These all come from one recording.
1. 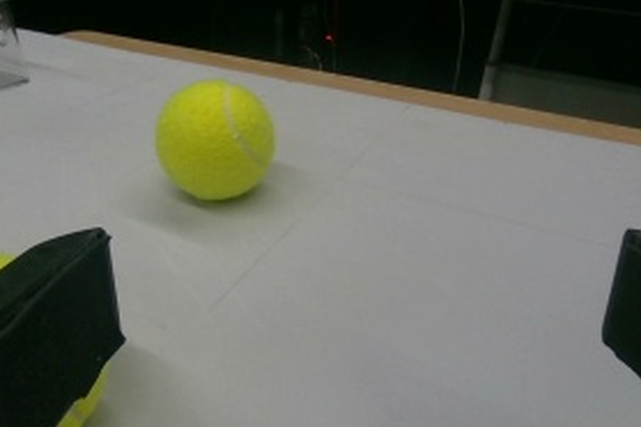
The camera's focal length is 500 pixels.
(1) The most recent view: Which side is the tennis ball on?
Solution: left
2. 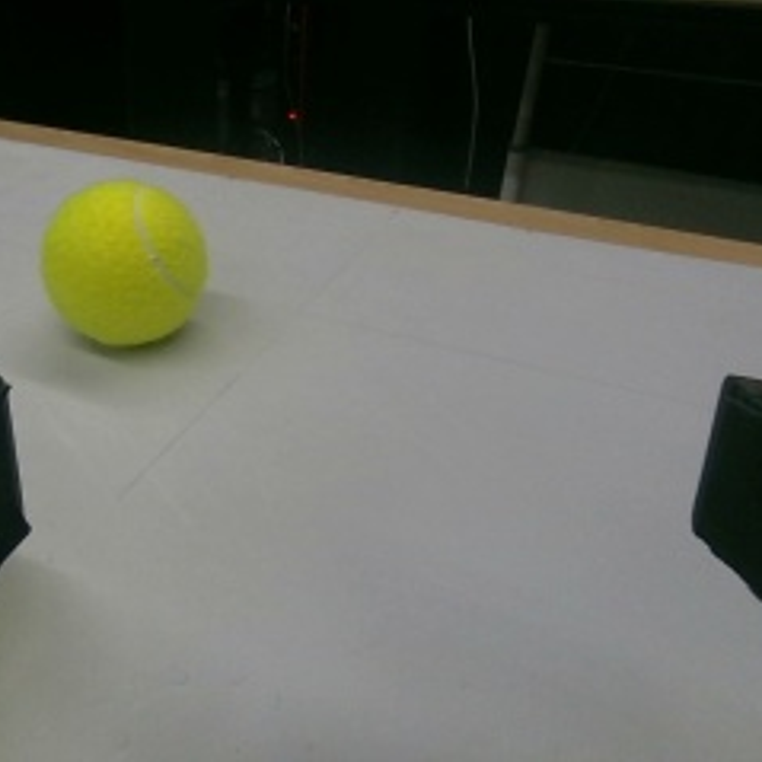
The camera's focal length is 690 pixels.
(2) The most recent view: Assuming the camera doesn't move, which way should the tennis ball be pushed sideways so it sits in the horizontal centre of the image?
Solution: right
